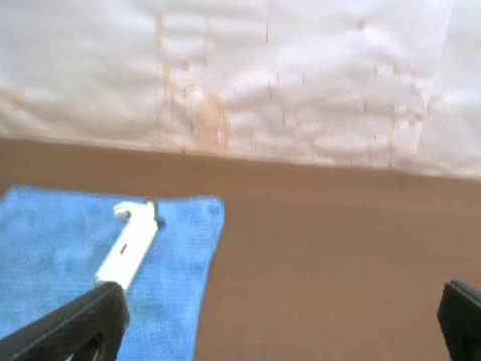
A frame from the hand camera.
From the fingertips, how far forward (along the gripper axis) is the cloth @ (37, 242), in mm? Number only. 206
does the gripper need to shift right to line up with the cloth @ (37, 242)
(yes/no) no
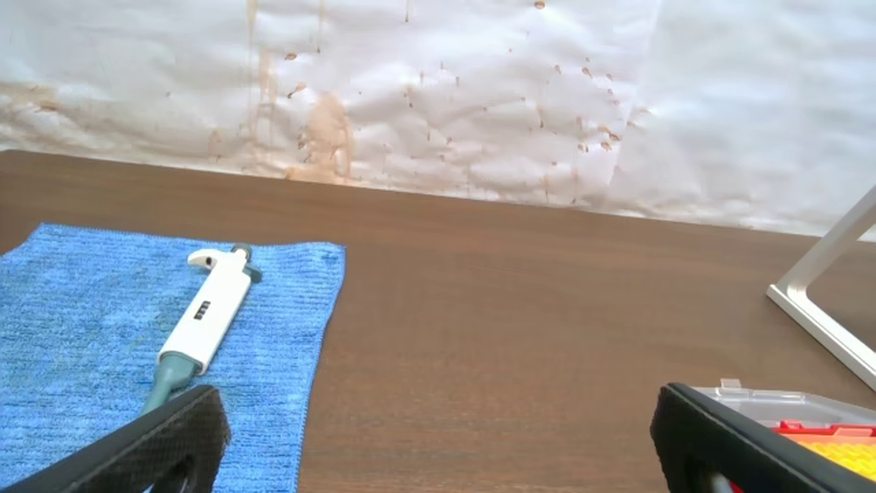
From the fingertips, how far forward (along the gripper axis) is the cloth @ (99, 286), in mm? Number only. 225
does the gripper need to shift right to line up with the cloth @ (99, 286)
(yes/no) no
